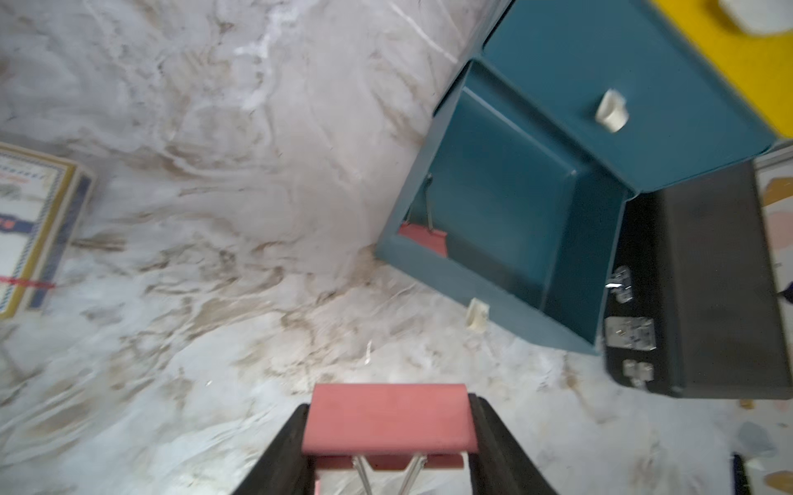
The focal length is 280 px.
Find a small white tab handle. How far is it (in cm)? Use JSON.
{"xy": [612, 112], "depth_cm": 17.8}
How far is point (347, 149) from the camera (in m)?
0.242
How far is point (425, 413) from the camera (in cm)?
7.7
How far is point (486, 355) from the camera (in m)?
0.252
